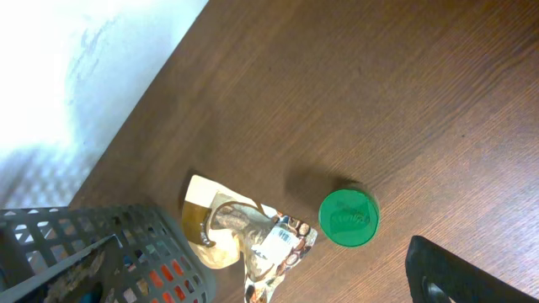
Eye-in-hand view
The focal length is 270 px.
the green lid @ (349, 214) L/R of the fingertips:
Right.
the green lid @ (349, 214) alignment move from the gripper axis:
Right 9.1 cm; down 12.0 cm.
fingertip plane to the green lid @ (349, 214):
17.7 cm.
